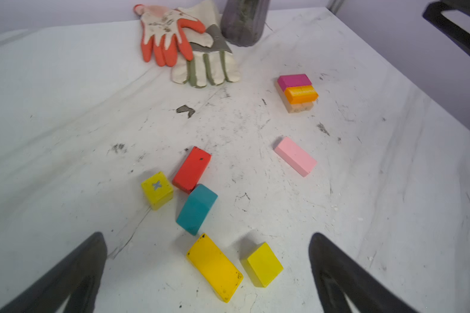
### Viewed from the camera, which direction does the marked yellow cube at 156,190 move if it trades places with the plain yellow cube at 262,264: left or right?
right

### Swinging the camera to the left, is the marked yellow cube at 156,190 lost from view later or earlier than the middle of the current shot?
later

